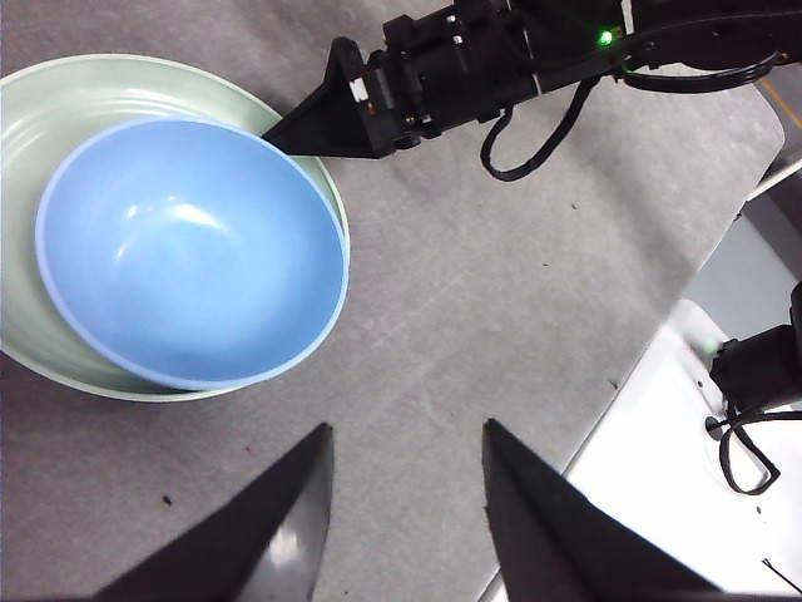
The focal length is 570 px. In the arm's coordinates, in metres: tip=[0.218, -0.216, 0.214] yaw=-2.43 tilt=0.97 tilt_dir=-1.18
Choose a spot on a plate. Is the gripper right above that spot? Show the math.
Plate: at (77, 94)
Going straight down, the gripper lands at: (245, 553)
Gap right in the image ≈ -0.124 m
Gap up in the image ≈ 0.206 m
Image right, in the arm's axes = (cos(yaw), sin(yaw)) = (cos(-2.43), sin(-2.43)) = (-0.757, -0.653)
Image up, in the arm's axes = (-sin(yaw), cos(yaw)) = (0.653, -0.757)
Move = gap right × image right + gap up × image up = -0.124 × (-0.757, -0.653) + 0.206 × (0.653, -0.757) = (0.228, -0.075) m
Target = tip + move = (0.218, -0.216) + (0.228, -0.075) = (0.446, -0.291) m
Distance to move = √(0.228² + (-0.075)²) = 0.240 m
Lined up (within 0.02 m)? 0.240 ≥ 0.02, so no
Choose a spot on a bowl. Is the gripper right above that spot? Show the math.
Bowl: at (189, 250)
Going straight down, the gripper lands at: (245, 553)
Gap right in the image ≈ -0.055 m
Gap up in the image ≈ 0.144 m
Image right, in the arm's axes = (cos(yaw), sin(yaw)) = (cos(-2.43), sin(-2.43)) = (-0.757, -0.653)
Image up, in the arm's axes = (-sin(yaw), cos(yaw)) = (0.653, -0.757)
Move = gap right × image right + gap up × image up = -0.055 × (-0.757, -0.653) + 0.144 × (0.653, -0.757) = (0.136, -0.073) m
Target = tip + move = (0.218, -0.216) + (0.136, -0.073) = (0.354, -0.289) m
Distance to move = √(0.136² + (-0.073)²) = 0.154 m
Lined up (within 0.02 m)? 0.154 ≥ 0.02, so no
